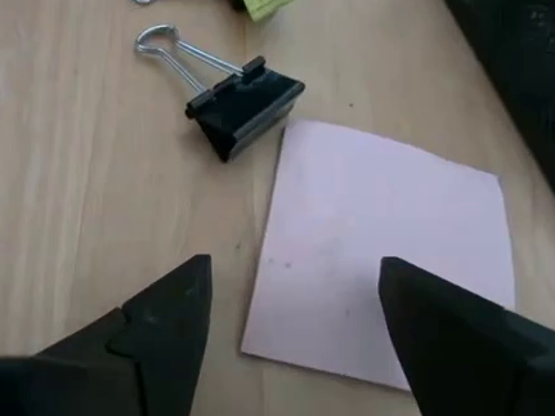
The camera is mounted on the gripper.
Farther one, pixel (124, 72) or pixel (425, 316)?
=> pixel (124, 72)
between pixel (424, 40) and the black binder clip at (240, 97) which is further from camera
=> pixel (424, 40)
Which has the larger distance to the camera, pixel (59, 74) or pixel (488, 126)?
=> pixel (488, 126)
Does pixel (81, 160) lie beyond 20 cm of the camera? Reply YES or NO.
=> NO
